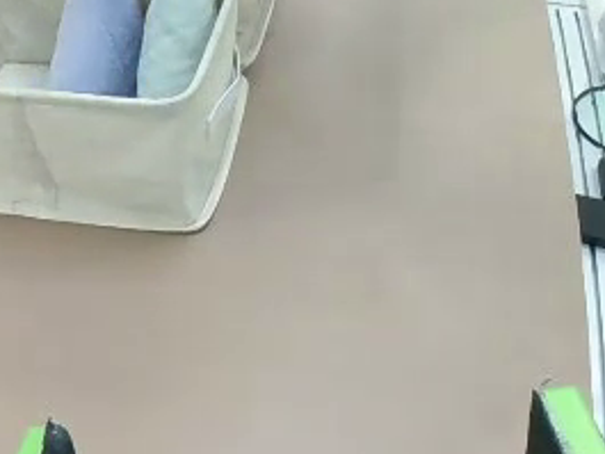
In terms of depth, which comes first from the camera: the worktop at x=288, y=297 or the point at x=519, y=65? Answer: the worktop at x=288, y=297
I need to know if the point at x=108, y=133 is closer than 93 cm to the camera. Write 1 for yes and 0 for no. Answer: 1
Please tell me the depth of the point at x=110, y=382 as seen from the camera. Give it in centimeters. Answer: about 59.4 cm
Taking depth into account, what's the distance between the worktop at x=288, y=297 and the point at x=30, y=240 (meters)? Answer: about 0.227 m
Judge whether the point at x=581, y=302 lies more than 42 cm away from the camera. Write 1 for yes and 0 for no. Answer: 1
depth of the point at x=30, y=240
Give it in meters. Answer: about 0.680 m
